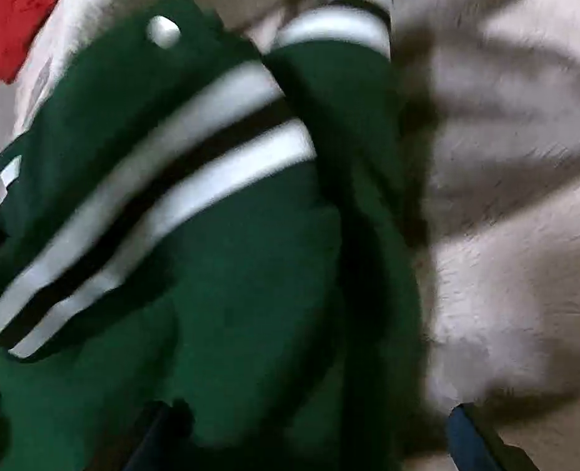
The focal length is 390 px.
Which is nearest the camera out of the spot at x=517, y=3 and the spot at x=457, y=435? Answer: The spot at x=457, y=435.
depth from camera for the spot at x=479, y=48 Answer: 15.4 cm.
Compute the depth of the spot at x=525, y=109 in camera coordinates. Answer: 14.0 cm.
How far do you reckon the spot at x=525, y=109 is from the spot at x=479, y=48? Answer: 3.9 cm.
